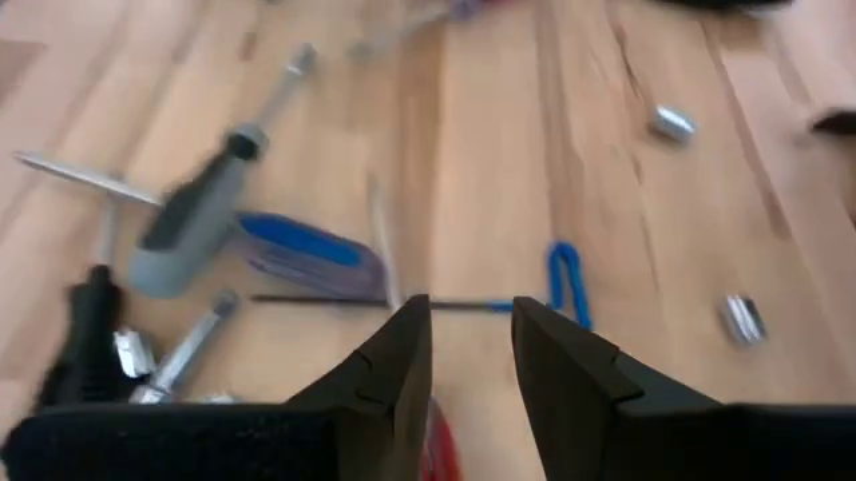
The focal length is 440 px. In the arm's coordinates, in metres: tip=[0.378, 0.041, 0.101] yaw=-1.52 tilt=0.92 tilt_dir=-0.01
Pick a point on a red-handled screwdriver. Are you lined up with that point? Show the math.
Red-handled screwdriver: at (435, 448)
Going straight down, the gripper lands at: (438, 407)
Error right in the image ≈ -0.002 m
Error up in the image ≈ -0.018 m
Image right, in the arm's axes = (cos(yaw), sin(yaw)) = (cos(-1.52), sin(-1.52)) = (0.051, -0.999)
Image up, in the arm's axes = (-sin(yaw), cos(yaw)) = (0.999, 0.051)
Move = error right × image right + error up × image up = -0.002 × (0.051, -0.999) + (-0.018) × (0.999, 0.051) = (-0.018, 0.001) m
Goal = tip + move = (0.378, 0.041) + (-0.018, 0.001) = (0.360, 0.042) m
Length of the move = √((-0.018)² + 0.001²) = 0.018 m
Lined up (within 0.02 m)? 0.018 < 0.02, so yes
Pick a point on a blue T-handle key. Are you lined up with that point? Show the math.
Blue T-handle key: at (574, 275)
Going straight down, the gripper lands at: (438, 407)
Error right in the image ≈ 0.074 m
Error up in the image ≈ 0.068 m
Image right, in the arm's axes = (cos(yaw), sin(yaw)) = (cos(-1.52), sin(-1.52)) = (0.051, -0.999)
Image up, in the arm's axes = (-sin(yaw), cos(yaw)) = (0.999, 0.051)
Move = error right × image right + error up × image up = 0.074 × (0.051, -0.999) + 0.068 × (0.999, 0.051) = (0.072, -0.070) m
Goal = tip + move = (0.378, 0.041) + (0.072, -0.070) = (0.450, -0.029) m
Length of the move = √(0.072² + (-0.070)²) = 0.100 m
Lined up (within 0.02 m)? 0.100 ≥ 0.02, so no
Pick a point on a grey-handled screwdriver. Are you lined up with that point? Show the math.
Grey-handled screwdriver: at (201, 221)
Going straight down, the gripper lands at: (438, 407)
Error right in the image ≈ -0.104 m
Error up in the image ≈ 0.061 m
Image right, in the arm's axes = (cos(yaw), sin(yaw)) = (cos(-1.52), sin(-1.52)) = (0.051, -0.999)
Image up, in the arm's axes = (-sin(yaw), cos(yaw)) = (0.999, 0.051)
Move = error right × image right + error up × image up = -0.104 × (0.051, -0.999) + 0.061 × (0.999, 0.051) = (0.056, 0.107) m
Goal = tip + move = (0.378, 0.041) + (0.056, 0.107) = (0.434, 0.148) m
Length of the move = √(0.056² + 0.107²) = 0.121 m
Lined up (within 0.02 m)? 0.121 ≥ 0.02, so no
